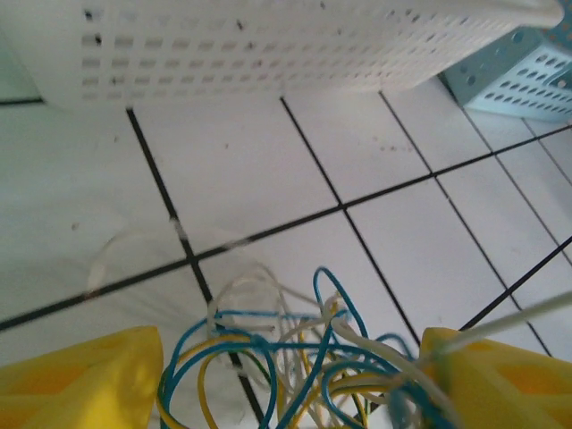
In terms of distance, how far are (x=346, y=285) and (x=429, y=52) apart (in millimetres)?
161

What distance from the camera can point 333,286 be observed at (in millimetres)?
193

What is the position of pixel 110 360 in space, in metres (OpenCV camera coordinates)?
(-0.036, 0.030, 0.072)

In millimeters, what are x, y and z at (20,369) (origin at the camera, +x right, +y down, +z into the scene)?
(-52, 30, 68)

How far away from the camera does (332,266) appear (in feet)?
0.650

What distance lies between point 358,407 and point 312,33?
17.2 cm

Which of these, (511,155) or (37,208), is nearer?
(37,208)

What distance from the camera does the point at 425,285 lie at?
221 millimetres

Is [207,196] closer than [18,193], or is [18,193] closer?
[18,193]

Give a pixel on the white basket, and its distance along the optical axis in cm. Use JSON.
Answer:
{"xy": [268, 45], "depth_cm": 15.9}

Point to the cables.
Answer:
(304, 353)

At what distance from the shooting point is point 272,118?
0.228 m

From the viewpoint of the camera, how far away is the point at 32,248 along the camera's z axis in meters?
0.142

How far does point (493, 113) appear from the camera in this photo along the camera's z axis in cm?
36.4

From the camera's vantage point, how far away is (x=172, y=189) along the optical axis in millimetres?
178

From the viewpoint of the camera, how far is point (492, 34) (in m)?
0.230

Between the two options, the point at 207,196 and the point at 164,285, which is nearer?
the point at 164,285

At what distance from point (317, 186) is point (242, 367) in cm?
11.4

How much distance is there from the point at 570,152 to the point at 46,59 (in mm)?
499
